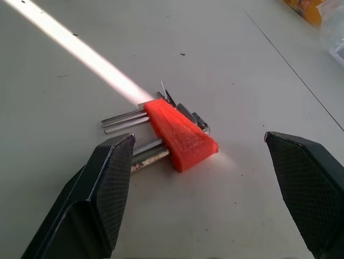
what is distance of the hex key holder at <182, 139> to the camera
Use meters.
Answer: 0.116 metres.
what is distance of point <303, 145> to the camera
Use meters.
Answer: 0.074 metres.
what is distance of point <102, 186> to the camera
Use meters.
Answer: 0.063 metres.
